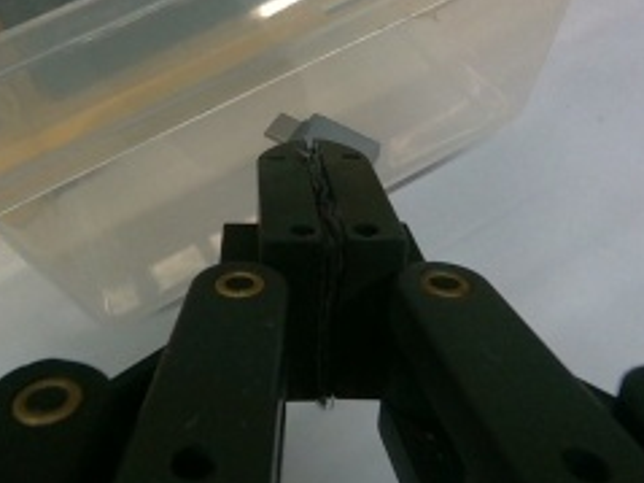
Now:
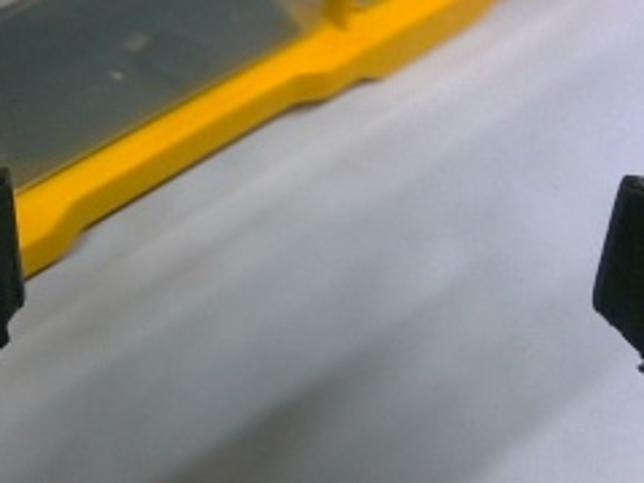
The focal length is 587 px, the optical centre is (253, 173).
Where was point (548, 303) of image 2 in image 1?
[585, 232]
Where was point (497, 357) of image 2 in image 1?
[524, 283]
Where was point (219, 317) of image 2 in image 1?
hidden
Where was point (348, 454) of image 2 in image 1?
hidden
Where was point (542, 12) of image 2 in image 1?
out of view
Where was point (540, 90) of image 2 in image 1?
[589, 26]
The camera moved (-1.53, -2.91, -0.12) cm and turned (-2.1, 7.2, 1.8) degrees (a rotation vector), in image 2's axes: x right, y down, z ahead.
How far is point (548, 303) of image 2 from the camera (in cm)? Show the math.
In image 1: (585, 232)
Lens distortion: small
With the camera's turn undone = (585, 232) rotated by (2.1, -7.2, -1.8) degrees = (494, 199)
Disparity in y = 199 - 303 = -104 px
Pixels from centre = 199 - 173 = 26 px
Depth = (focal length * move down - pixels from centre * move ahead) / disparity = (587 * (-2.91) - 26 * (-0.12)) / (-104) = (-1708.17 - (-3.12)) / (-104) = -1705.05 / (-104) = 16.4 cm
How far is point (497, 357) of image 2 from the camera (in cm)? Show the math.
In image 1: (524, 283)
Lens distortion: small
With the camera's turn undone = (524, 283) rotated by (2.1, -7.2, -1.8) degrees = (440, 249)
Disparity in y = 249 - 357 = -108 px
Pixels from centre = 249 - 173 = 76 px
Depth = (focal length * move down - pixels from centre * move ahead) / disparity = (587 * (-2.91) - 76 * (-0.12)) / (-108) = (-1708.17 - (-9.12)) / (-108) = -1699.05 / (-108) = 15.7 cm
